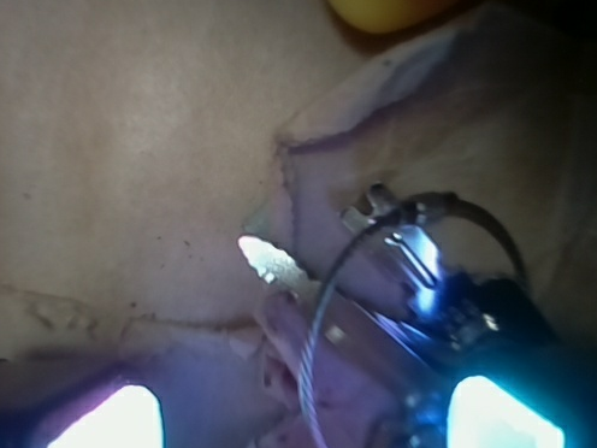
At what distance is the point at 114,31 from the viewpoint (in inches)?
2.44

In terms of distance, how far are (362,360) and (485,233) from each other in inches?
1.24

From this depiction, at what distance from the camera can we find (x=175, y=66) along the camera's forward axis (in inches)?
2.51

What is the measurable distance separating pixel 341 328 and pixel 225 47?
0.169 ft

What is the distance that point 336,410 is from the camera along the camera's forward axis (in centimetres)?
7.2

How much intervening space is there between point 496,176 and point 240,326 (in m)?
0.05

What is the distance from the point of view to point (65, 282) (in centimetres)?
6.3

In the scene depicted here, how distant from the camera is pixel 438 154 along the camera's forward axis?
0.07 meters

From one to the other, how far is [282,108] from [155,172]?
2.3cm

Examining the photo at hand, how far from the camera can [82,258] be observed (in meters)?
0.06

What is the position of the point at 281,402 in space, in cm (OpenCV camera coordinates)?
(-0.3, 3.3, 7.1)

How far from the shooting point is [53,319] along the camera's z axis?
6.3 cm

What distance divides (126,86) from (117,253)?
0.03 meters

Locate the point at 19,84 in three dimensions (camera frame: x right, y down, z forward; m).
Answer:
(-0.044, -0.022, 0.060)

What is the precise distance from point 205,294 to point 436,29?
0.06m

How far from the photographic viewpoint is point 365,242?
6.9 centimetres

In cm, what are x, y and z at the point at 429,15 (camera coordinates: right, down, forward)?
(2.0, -3.2, 6.2)

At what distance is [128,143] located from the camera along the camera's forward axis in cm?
6.4
